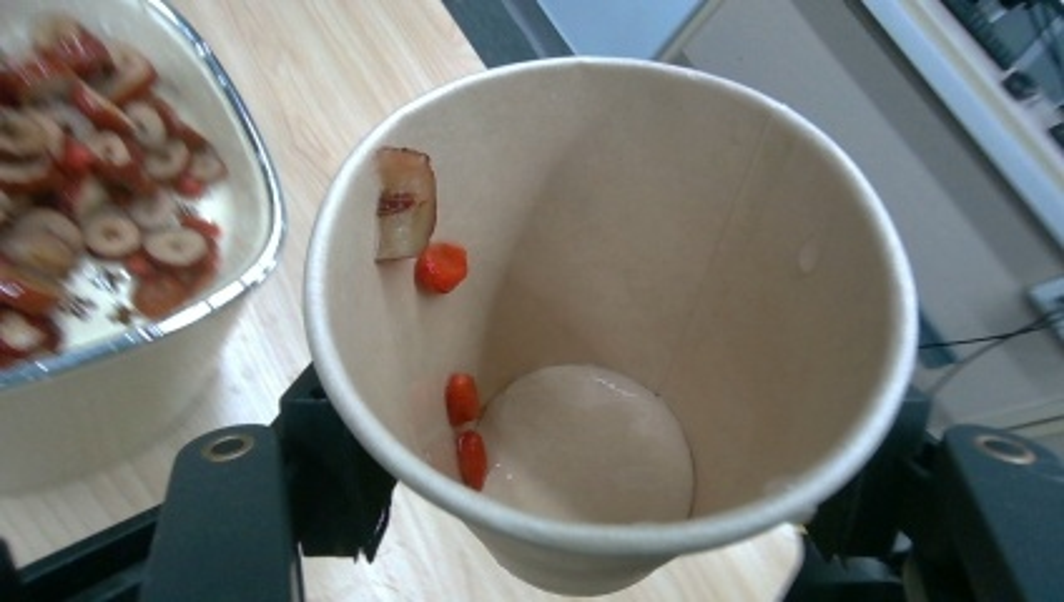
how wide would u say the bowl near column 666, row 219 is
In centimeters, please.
7.3 cm

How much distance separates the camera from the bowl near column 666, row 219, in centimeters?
11.4 cm

